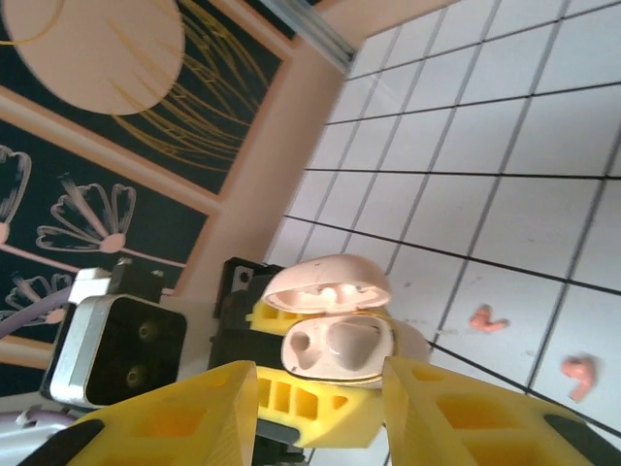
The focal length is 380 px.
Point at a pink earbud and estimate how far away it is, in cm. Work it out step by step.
Pixel: (576, 368)
Opposite edges: (578, 358), (578, 402)
Size in the image = 402 - 358 = 44 px
Real size ≈ 3.3 cm
Distance from the camera = focal length × real size / size in the image = 380 × 3.3 / 44 = 28.5 cm
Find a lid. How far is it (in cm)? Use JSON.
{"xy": [337, 283], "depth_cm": 12.2}
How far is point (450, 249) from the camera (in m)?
0.434
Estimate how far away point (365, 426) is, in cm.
14.2
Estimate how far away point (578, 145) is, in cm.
36.8
